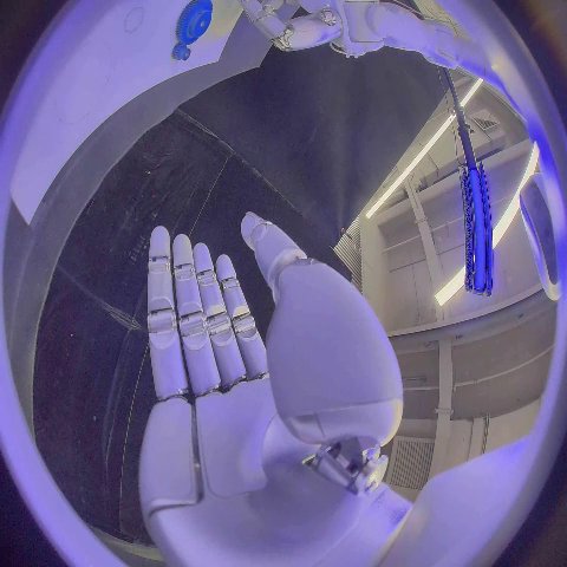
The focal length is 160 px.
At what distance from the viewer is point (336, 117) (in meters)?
0.610

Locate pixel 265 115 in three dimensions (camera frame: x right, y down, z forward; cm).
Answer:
(-5.8, -64.3, 59.9)

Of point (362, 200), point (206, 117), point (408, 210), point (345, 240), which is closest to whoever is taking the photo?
point (206, 117)

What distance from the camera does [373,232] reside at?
2440 mm

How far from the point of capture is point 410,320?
6.285ft

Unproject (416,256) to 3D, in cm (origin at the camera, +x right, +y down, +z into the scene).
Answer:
(234.1, -35.1, 206.2)

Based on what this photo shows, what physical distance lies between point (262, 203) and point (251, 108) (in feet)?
1.313

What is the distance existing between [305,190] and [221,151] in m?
0.507

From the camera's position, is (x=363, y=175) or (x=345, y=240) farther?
(x=345, y=240)

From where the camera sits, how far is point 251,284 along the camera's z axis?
2.385ft

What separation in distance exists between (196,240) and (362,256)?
1.931 m

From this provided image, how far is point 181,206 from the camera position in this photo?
584 mm

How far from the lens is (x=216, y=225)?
0.667 m

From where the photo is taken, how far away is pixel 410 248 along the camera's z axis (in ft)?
7.181

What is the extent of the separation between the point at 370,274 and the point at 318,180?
1588 millimetres

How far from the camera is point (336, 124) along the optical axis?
0.635m

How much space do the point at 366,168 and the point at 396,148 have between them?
9.36 inches

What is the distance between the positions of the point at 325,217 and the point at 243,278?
665mm

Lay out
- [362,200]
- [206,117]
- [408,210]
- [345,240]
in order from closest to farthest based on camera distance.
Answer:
[206,117] < [362,200] < [345,240] < [408,210]

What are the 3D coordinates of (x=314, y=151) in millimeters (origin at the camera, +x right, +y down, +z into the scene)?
(201, -566, 734)

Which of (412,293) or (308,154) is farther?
(412,293)

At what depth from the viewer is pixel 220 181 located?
26.96 inches

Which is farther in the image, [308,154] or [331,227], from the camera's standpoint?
[331,227]
